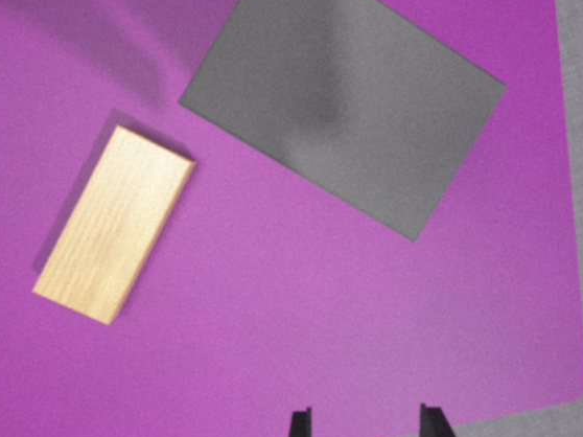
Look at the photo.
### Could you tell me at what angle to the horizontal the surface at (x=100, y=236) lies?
Approximately 0 degrees

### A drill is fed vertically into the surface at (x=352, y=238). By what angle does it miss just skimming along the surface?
Approximately 90 degrees

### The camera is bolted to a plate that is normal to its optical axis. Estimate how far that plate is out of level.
Approximately 8 degrees

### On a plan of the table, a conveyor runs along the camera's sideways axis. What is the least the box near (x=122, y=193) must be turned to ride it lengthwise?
Approximately 63 degrees

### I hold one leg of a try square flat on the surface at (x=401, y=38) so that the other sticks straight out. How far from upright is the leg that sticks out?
Approximately 0 degrees

